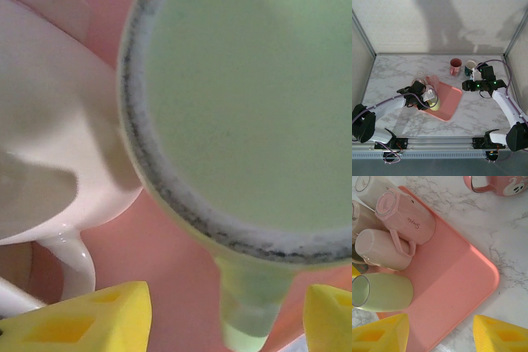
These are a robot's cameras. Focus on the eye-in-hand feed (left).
the green mug @ (306, 109) relative to the jaws, all three axes please
I need it in centimetres. No need to be exact. 1 cm right, 6 cm up and 1 cm back.
How far is the pale pink mug @ (35, 150) laterally from where the fingertips are in centimetres? No need to be exact. Maybe 5 cm left.
in gripper frame, up/down to the pale pink mug @ (35, 150) in centimetres? No need to be exact. 4 cm up in the tool frame.
